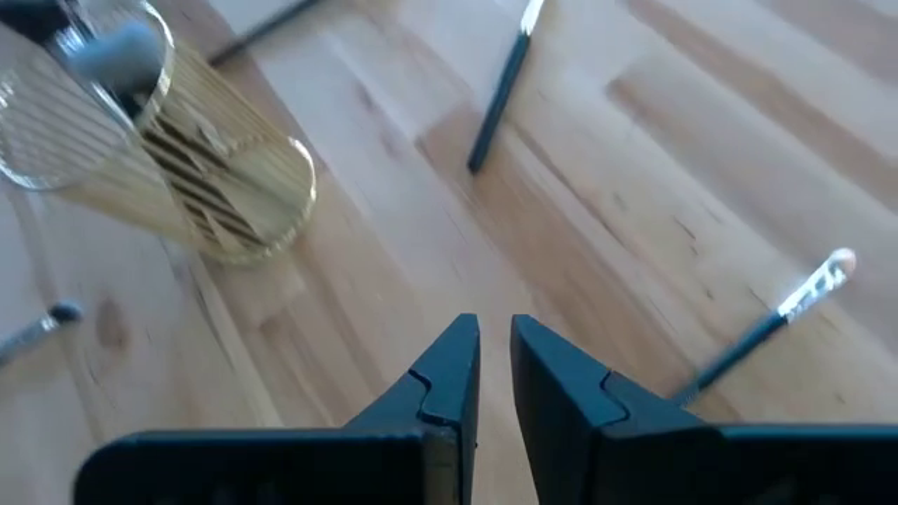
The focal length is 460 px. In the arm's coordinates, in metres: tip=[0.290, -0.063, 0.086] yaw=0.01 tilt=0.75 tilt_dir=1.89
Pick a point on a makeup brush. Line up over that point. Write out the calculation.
Makeup brush: pixel (831, 275)
Going straight down, the gripper lands at: (543, 370)
Offset right in the image: about 0.118 m
Offset up in the image: about 0.036 m
Image right, in the arm's axes = (cos(yaw), sin(yaw)) = (cos(0.01), sin(0.01)) = (1.000, 0.010)
Image up, in the arm's axes = (-sin(yaw), cos(yaw)) = (-0.010, 1.000)
Move = offset right * image right + offset up * image up = 0.118 * (1.000, 0.010) + 0.036 * (-0.010, 1.000) = (0.118, 0.037) m
Target = tip + move = (0.290, -0.063) + (0.118, 0.037) = (0.408, -0.026) m
Length of the move = sqrt(0.118^2 + 0.037^2) = 0.124 m
Already lined up (within 0.02 m)? 0.124 >= 0.02, so no
